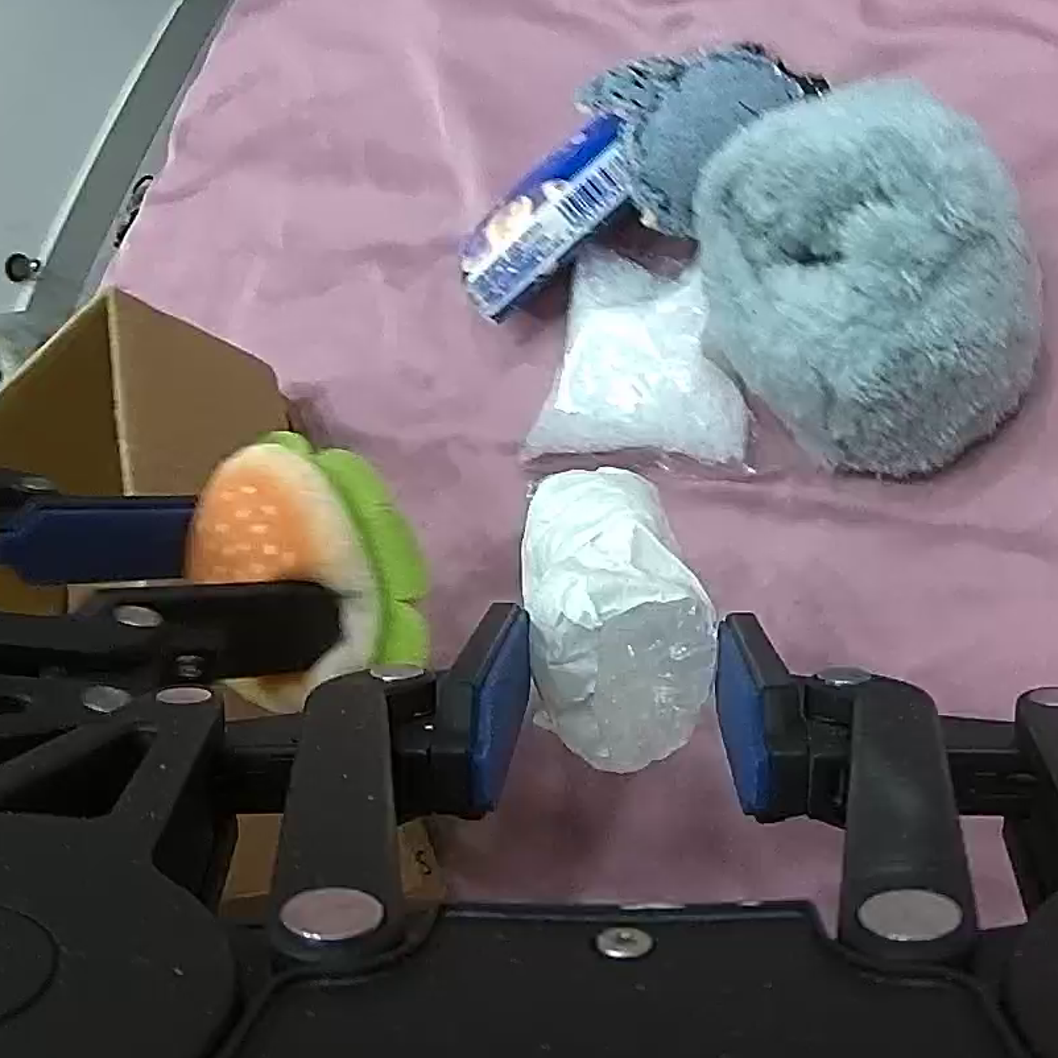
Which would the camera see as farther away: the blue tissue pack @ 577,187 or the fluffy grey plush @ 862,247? blue tissue pack
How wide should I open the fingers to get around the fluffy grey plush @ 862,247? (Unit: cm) 7.7
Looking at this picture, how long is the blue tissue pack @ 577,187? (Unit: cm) 6.4
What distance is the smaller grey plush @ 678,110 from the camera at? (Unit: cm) 28.1
